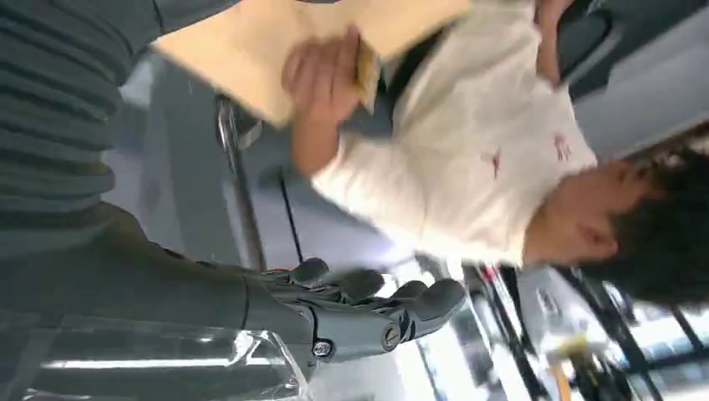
Less than 110 cm from the camera: is that where the spot at (331, 27) is?

yes

